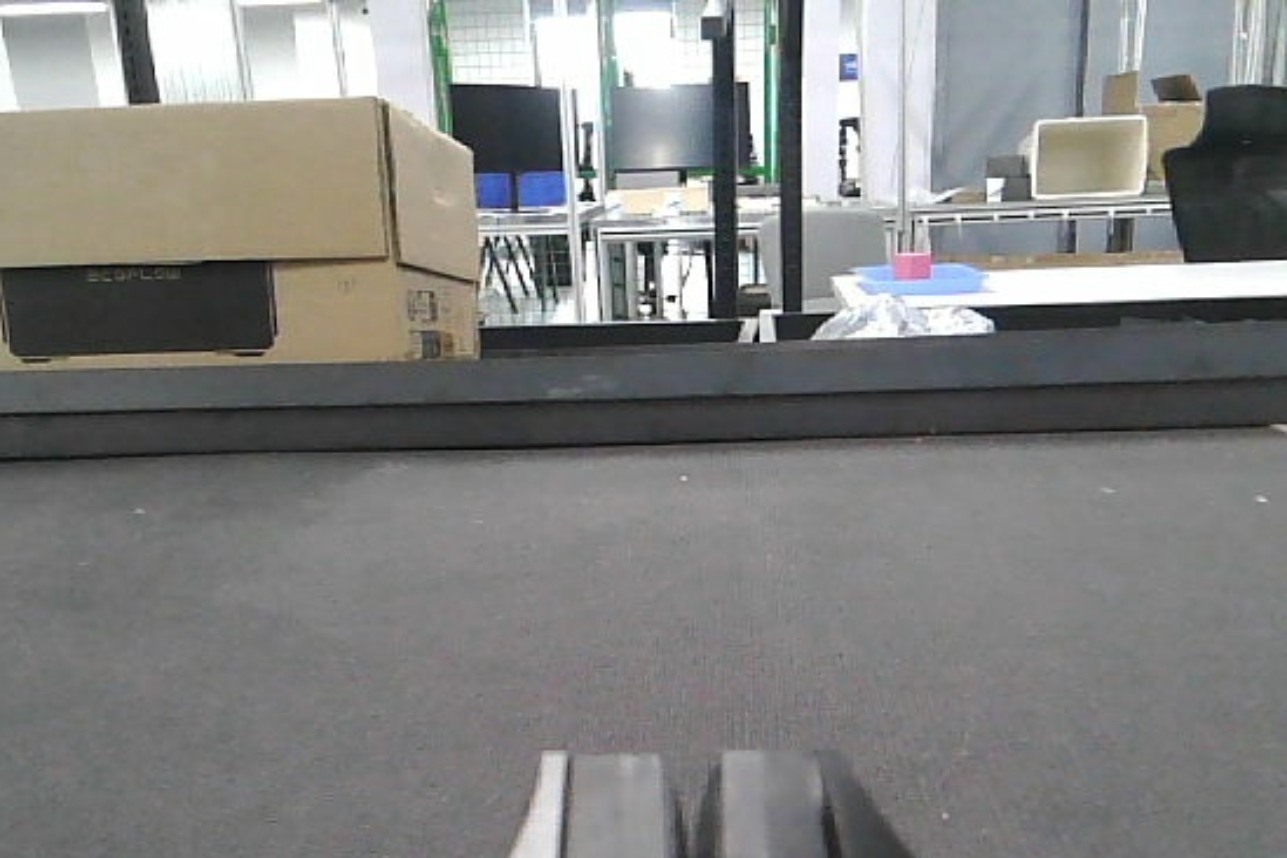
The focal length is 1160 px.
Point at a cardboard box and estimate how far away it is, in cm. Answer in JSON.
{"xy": [139, 235], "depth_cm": 100.1}
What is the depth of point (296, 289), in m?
1.012
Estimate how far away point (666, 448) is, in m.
0.996
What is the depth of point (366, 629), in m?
0.640
